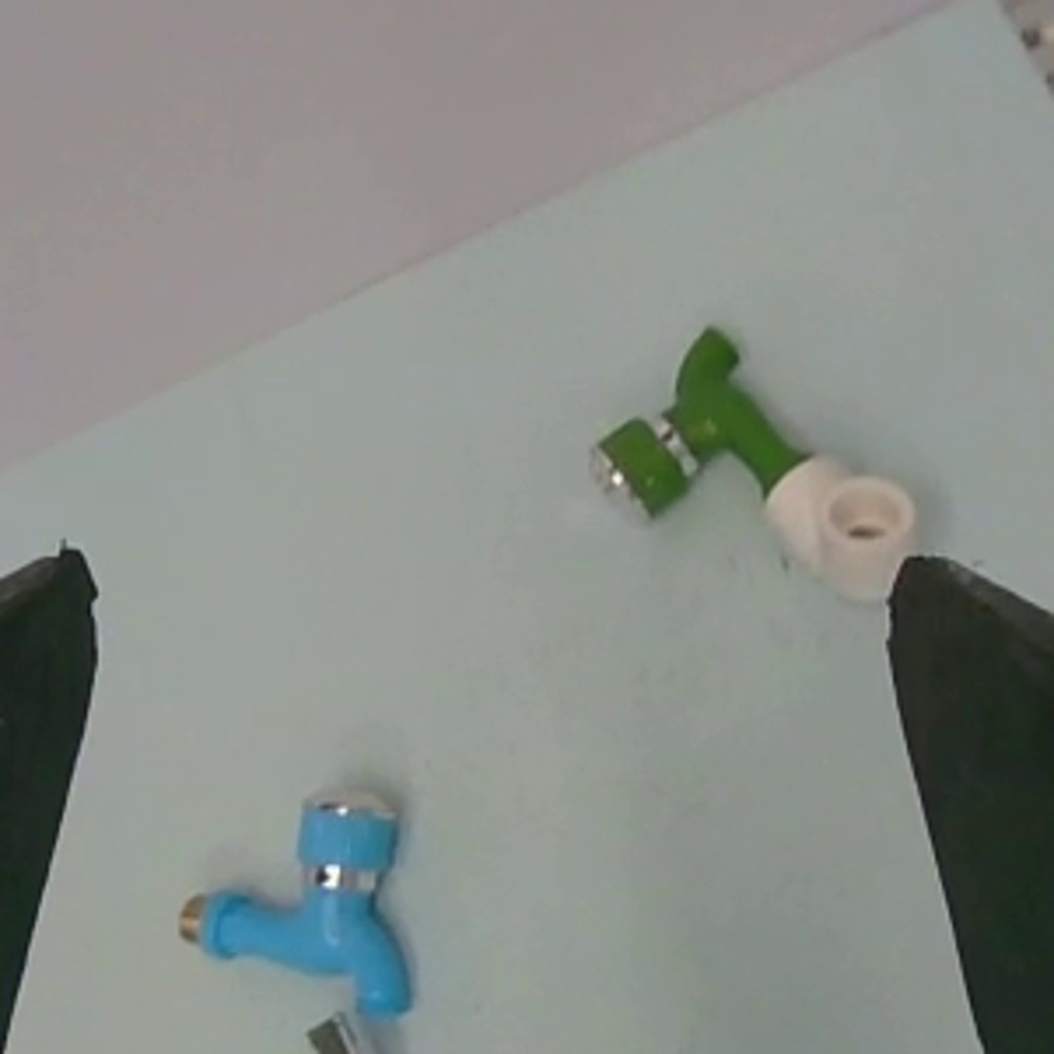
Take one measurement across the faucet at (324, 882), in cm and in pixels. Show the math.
Actual size ≈ 7.3 cm
Endpoints: (292, 967), (360, 791)
Size in pixels = √((360 - 292)² + (967 - 791)²) = 189 px
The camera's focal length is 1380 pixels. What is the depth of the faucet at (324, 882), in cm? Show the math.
Depth = focal length × actual size / size in pixels = 1380 × 7.3 / 189 = 53.3 cm
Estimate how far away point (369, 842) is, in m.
0.54
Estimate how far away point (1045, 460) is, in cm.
51.6
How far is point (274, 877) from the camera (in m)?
0.59
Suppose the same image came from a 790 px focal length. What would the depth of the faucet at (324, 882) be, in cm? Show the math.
Depth = focal length × actual size / size in pixels = 790 × 7.3 / 189 = 30.5 cm
